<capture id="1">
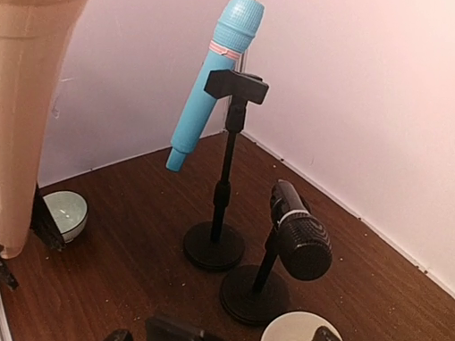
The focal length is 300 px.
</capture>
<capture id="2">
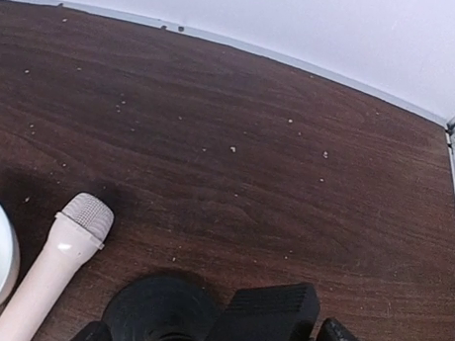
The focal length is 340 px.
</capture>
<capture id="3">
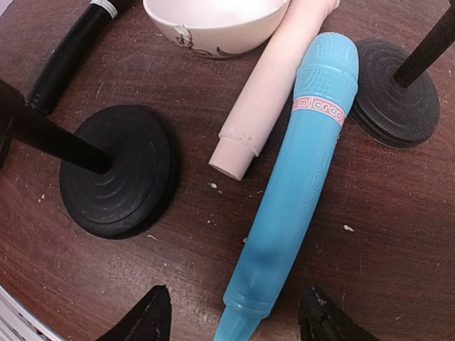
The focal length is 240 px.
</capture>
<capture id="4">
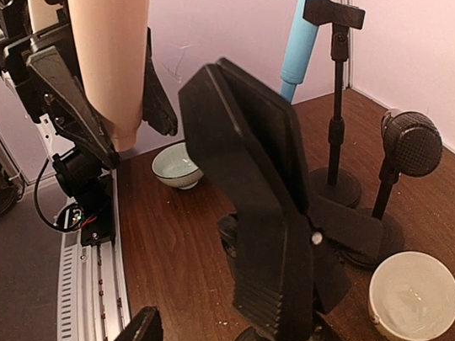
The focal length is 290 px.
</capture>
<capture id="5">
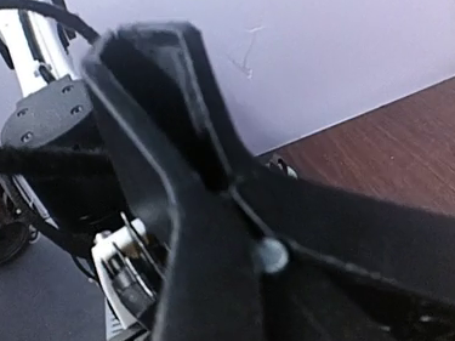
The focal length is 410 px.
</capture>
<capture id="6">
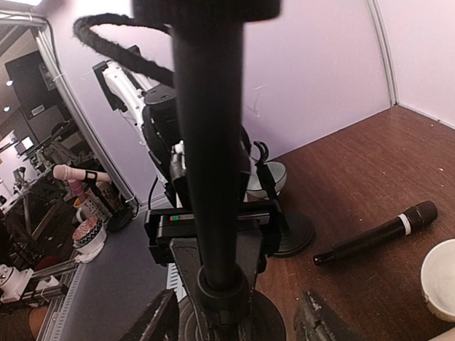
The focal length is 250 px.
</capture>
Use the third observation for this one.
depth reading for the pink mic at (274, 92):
15.8 cm
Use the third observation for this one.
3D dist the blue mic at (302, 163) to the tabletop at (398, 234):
10.7 cm
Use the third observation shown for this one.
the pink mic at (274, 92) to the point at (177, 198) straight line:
10.2 cm
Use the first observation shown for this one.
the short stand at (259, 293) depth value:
44.5 cm
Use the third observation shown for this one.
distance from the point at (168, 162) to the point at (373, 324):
20.2 cm
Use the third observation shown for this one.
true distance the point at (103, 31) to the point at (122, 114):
14.6 cm
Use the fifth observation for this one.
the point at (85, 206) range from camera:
19.3 cm
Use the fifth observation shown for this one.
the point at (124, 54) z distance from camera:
6.5 cm
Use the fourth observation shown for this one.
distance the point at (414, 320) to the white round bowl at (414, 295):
3.3 cm
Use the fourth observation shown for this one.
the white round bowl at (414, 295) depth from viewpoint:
28.8 cm
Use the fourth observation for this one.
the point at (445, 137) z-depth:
53.7 cm
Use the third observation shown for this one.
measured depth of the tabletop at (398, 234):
15.4 cm
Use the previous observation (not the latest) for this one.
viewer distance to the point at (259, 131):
80.4 cm
